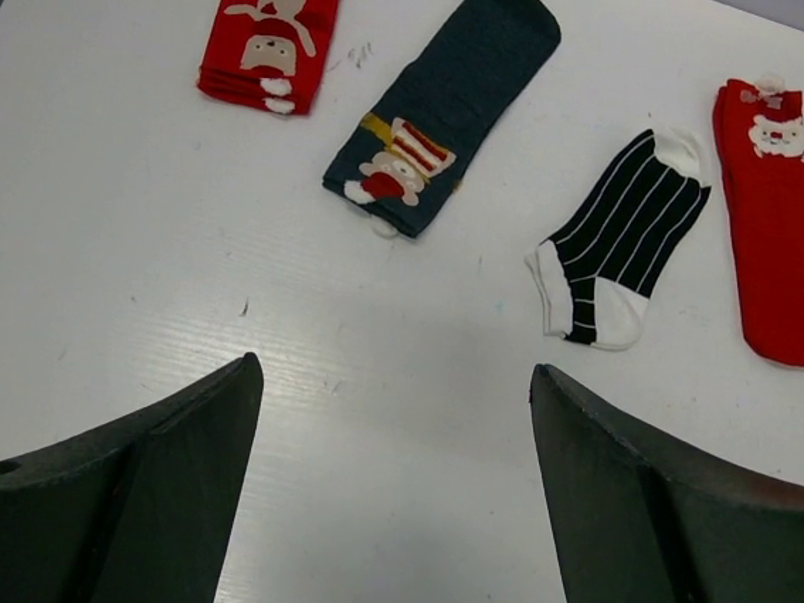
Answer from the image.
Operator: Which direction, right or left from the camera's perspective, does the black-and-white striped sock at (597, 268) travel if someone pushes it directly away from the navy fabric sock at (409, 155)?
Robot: Right
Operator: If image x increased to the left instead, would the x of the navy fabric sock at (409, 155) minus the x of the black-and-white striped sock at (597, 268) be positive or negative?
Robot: Positive
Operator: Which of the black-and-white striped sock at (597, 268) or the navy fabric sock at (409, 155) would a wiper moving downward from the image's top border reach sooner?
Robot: The navy fabric sock
